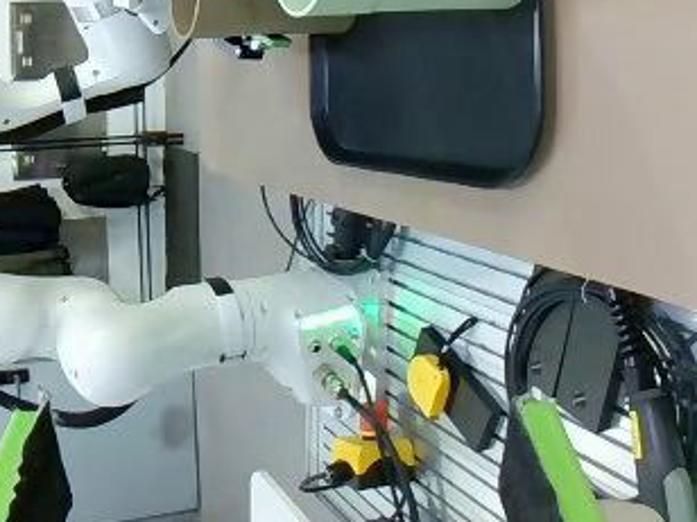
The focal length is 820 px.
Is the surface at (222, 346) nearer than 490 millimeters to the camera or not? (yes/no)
No.
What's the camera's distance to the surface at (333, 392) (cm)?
103.4
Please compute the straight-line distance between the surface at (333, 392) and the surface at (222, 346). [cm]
15.1
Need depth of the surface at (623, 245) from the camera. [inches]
18.8
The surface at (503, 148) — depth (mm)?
568
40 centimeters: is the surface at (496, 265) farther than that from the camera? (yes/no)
Yes.
